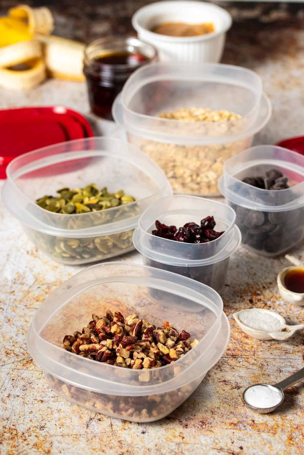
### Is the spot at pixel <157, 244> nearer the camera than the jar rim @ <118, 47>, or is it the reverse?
the spot at pixel <157, 244>

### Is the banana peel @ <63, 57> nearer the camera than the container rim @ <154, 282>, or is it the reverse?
the container rim

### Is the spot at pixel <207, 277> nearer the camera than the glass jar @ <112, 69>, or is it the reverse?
the spot at pixel <207, 277>

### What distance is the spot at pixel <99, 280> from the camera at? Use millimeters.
approx. 578 mm

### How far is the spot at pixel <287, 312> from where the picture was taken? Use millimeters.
approx. 593 mm

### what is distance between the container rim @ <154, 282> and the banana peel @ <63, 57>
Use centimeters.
approx. 40.1 cm

